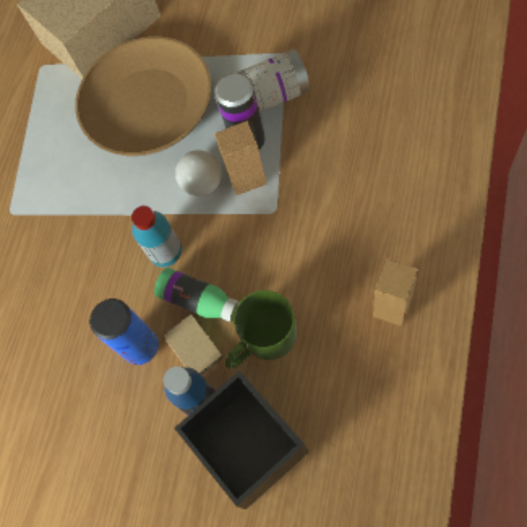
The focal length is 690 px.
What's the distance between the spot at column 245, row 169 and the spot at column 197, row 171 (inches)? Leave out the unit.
2.7
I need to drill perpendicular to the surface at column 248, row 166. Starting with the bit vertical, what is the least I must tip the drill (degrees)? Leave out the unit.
90
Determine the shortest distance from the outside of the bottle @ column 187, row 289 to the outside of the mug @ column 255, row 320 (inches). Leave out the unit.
0.5
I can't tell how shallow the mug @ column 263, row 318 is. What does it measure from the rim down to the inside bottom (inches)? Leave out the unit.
2.4
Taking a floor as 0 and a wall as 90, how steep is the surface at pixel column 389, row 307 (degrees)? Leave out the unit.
90
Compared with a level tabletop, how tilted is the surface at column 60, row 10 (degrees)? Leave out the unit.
0
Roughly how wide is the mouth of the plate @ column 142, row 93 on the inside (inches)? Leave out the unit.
8.3
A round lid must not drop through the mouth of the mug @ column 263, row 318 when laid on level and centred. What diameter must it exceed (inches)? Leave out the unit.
2.9
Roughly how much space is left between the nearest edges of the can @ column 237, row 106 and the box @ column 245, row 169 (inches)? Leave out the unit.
0.6
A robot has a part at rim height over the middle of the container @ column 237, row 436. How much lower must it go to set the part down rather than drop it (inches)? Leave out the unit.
2.7
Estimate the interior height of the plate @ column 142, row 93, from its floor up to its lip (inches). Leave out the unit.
1.0
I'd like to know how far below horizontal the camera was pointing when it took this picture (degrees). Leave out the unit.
67
